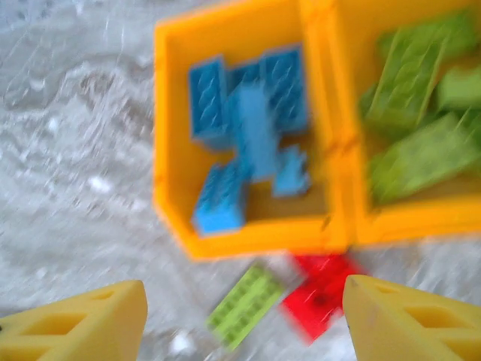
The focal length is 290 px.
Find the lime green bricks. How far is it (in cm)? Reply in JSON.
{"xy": [409, 150], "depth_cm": 19.0}
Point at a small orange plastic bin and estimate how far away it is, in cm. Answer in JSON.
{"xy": [169, 150], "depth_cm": 20.2}
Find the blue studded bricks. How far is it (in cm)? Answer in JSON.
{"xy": [248, 128], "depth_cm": 19.9}
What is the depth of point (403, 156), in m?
0.19
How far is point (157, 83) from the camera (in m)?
0.21
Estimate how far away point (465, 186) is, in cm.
20.3
